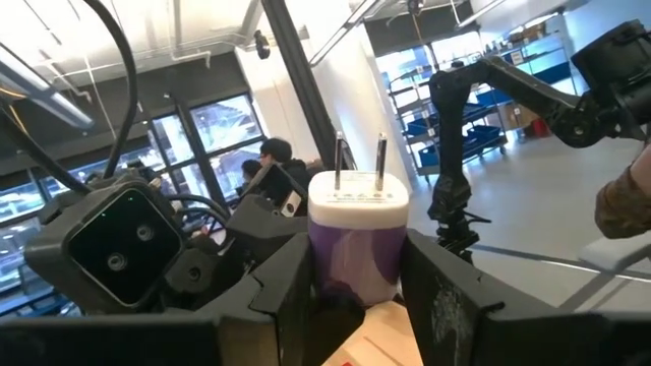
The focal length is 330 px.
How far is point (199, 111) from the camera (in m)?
4.290
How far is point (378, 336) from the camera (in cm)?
54.8
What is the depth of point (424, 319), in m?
0.083
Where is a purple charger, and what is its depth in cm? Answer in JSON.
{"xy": [355, 229], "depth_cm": 9.3}
